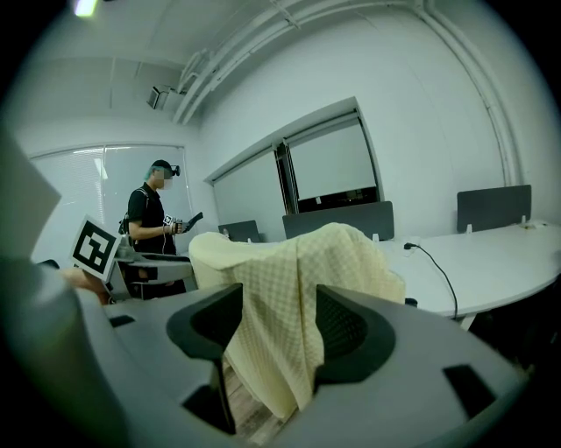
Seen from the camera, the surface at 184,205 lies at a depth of 1682 millimetres.
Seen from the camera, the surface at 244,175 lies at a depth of 1554 millimetres.
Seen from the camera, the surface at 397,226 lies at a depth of 691 millimetres.
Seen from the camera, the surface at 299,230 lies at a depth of 1050 millimetres.
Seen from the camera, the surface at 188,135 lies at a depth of 1672 millimetres.
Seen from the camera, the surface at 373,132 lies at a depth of 660 millimetres.
